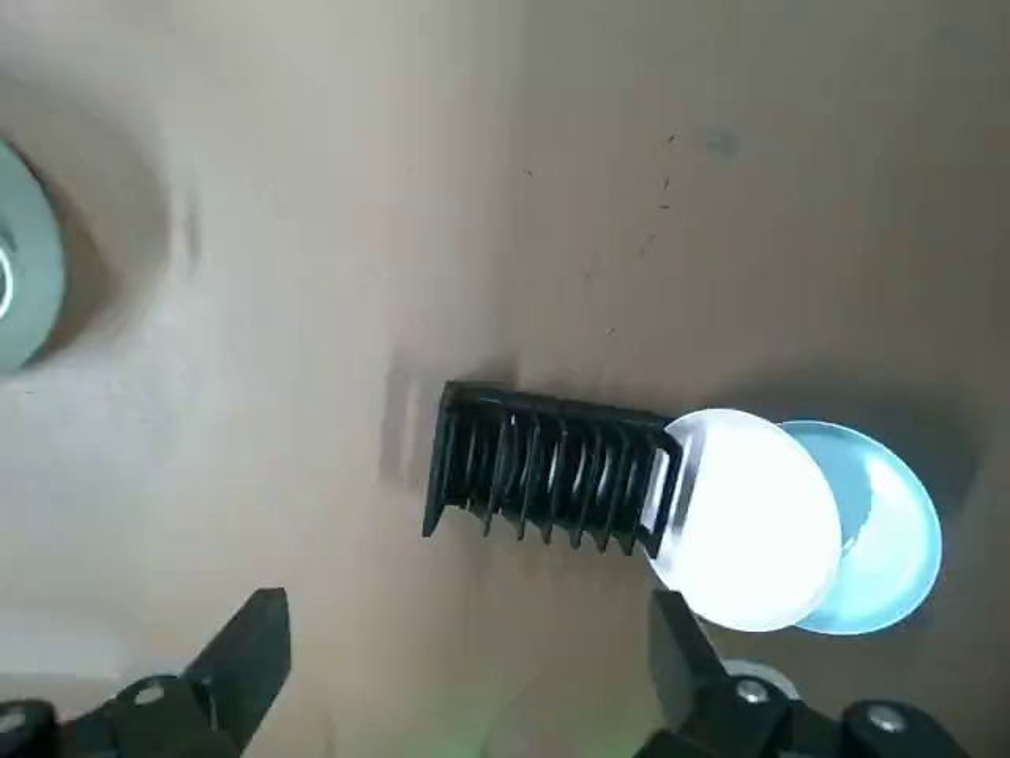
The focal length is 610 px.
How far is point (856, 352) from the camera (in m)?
0.563
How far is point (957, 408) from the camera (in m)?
0.576
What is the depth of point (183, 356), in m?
0.562
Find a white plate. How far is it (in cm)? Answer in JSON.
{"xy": [751, 544], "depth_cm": 52.1}
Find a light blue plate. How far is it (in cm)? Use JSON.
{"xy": [892, 544], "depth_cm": 50.0}
